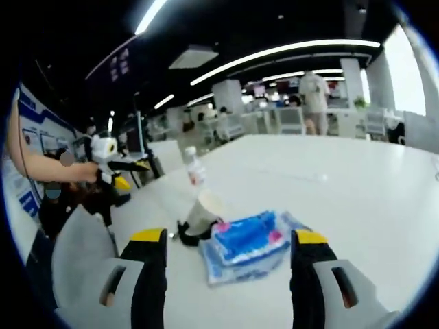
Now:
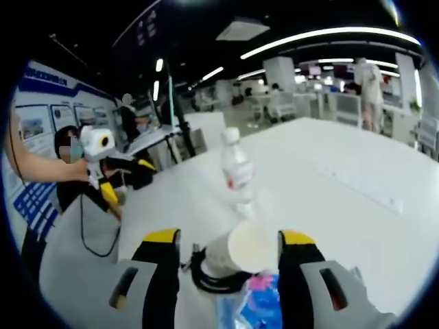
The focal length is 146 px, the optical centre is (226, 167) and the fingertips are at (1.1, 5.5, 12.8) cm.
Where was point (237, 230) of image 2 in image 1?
[204, 194]
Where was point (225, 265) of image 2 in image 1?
[200, 218]
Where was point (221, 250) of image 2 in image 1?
[197, 208]
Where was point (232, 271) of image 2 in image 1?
[208, 223]
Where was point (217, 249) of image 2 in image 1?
[193, 210]
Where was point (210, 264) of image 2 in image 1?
[191, 228]
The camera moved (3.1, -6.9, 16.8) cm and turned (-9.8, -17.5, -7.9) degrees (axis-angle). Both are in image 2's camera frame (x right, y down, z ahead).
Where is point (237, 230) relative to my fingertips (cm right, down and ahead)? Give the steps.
Same point in image 1: (204, 194)
Lens distortion: small
Corrected for the turn = (204, 194) rotated by (9.8, 17.5, 7.9) degrees = (247, 168)
Parallax in y = 168 - 230 = -62 px
Pixels from centre = 168 - 167 = 1 px
Depth = (focal length × move down - pixels from centre × move ahead) / parallax = (146 × (-6.9) - 1 × 16.8) / (-62) = (-1007.4 - 16.8) / (-62) = -1024.2 / (-62) = 16.5 cm
Right of the camera ≈ 1.4 cm
Down from the camera ≈ 7.7 cm
From the fingertips = (right, down, depth) - fingertips = (1.4, 7.7, 16.5) - (1.1, 5.5, 12.8) = (0.3, 2.2, 3.7) cm
Between the fingers? no
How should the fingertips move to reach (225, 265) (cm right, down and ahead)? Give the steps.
Same point in image 1: (200, 218)
Lens distortion: too large to triangulate
Depth ≈ 15.8 cm
Right of the camera ≈ -0.1 cm
Down from the camera ≈ 12.8 cm
From the fingertips = (right, down, depth) - fingertips = (-0.1, 12.8, 15.8) - (1.1, 5.5, 12.8) = (-1.2, 7.3, 3.0) cm
Between the fingers? no
